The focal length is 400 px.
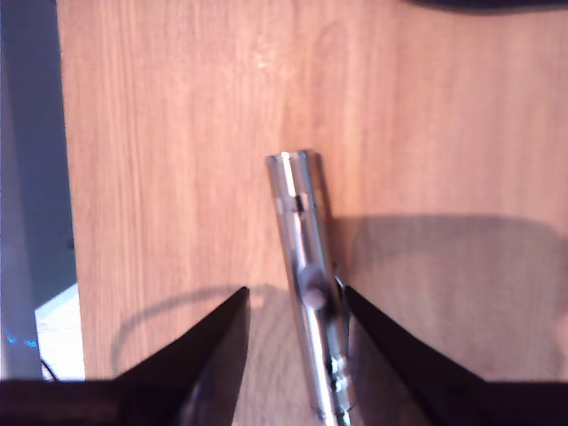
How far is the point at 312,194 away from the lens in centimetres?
13.0

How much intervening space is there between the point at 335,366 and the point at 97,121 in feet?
0.40

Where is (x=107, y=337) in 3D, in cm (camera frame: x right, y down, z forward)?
(-7.3, 5.0, 16.3)

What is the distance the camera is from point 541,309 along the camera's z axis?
0.14m

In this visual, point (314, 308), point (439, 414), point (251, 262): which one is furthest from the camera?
point (251, 262)

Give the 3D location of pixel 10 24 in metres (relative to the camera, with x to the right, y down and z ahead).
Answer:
(-0.102, -0.069, 0.147)

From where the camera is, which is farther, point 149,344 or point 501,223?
point 149,344

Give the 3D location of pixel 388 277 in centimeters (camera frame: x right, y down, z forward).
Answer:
(3.5, 2.3, 14.4)

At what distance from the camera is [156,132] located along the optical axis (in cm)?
14.7

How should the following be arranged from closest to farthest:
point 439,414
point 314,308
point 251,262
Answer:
point 439,414 → point 314,308 → point 251,262

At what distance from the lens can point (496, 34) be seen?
0.421 ft

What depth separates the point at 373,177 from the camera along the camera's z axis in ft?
0.46

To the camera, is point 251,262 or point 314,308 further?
point 251,262

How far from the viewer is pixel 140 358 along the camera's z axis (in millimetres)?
162

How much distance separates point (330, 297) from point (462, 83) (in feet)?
0.27

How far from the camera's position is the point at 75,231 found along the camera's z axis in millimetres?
157

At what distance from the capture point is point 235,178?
0.15 m

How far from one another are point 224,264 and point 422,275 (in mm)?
71

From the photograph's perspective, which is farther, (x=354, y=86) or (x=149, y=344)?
(x=149, y=344)

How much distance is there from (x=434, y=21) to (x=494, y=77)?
2.6cm

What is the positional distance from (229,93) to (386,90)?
0.05 meters

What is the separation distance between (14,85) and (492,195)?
17.6 cm

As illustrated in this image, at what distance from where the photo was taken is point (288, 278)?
136 millimetres
